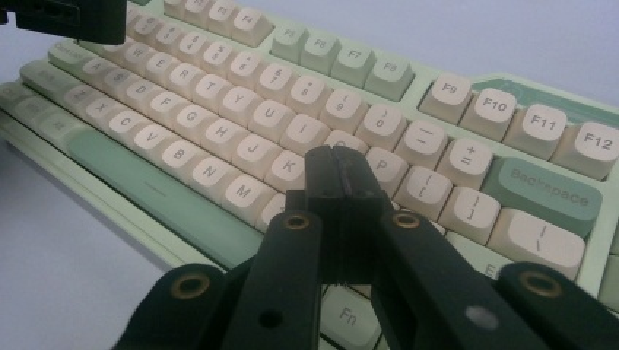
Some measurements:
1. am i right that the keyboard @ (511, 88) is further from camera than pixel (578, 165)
yes
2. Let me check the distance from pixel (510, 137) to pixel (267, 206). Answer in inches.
I get 4.0 in.
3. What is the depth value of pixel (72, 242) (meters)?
0.157 m or so.
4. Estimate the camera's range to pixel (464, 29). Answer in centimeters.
Close to 21.4 cm.
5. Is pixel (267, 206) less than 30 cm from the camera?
yes
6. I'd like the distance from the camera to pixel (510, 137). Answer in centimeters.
The camera is 13.0 cm from pixel (510, 137).
